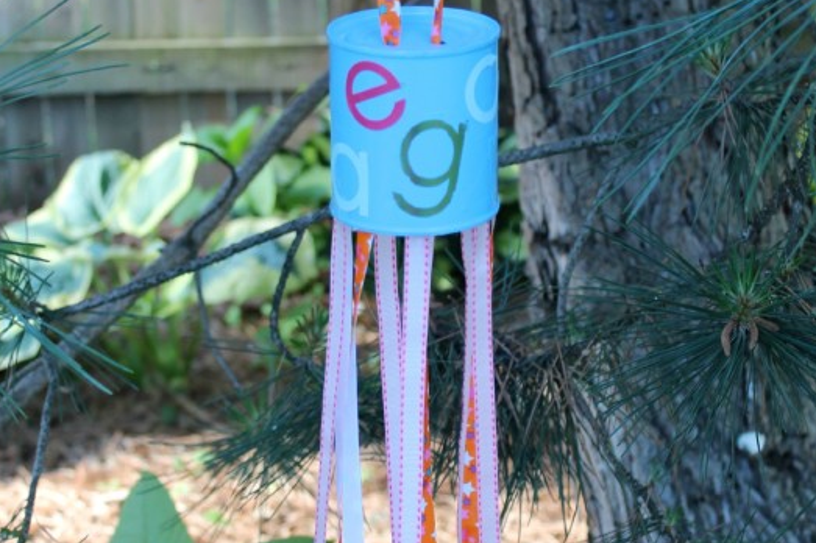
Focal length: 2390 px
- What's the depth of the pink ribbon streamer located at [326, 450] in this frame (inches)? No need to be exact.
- 59 inches
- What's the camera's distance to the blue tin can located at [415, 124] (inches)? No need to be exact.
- 52 inches
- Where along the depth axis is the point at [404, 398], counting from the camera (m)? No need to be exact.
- 1.40 meters
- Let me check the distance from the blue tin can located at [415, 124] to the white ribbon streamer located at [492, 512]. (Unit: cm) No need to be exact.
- 27 centimeters
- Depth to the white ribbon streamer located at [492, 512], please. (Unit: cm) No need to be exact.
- 145 centimeters
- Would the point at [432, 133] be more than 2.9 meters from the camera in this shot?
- No
